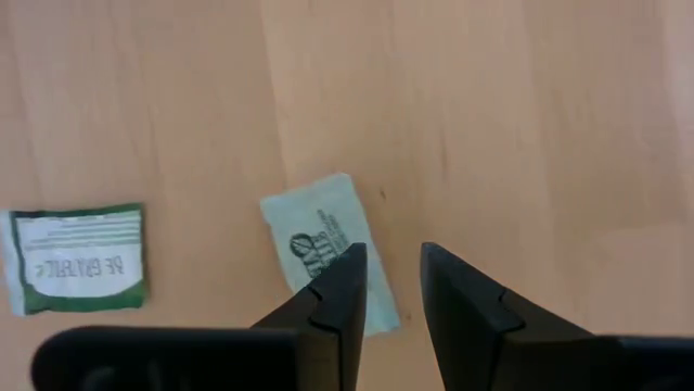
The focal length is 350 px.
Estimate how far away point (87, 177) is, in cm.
13.1
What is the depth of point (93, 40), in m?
0.130
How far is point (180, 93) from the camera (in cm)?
13.1
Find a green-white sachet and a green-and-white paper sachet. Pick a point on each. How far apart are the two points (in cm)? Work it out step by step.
Green-white sachet: at (71, 249), depth ≈ 13.1 cm
Green-and-white paper sachet: at (315, 215), depth ≈ 13.2 cm
Offset in the image plane ≈ 9.3 cm
Depth offset = 13.2 − 13.1 = 0.1 cm
Straight-line distance = √(offset in the image plane² + depth offset²) = √(9.3² + 0.1²) = 9.3 cm
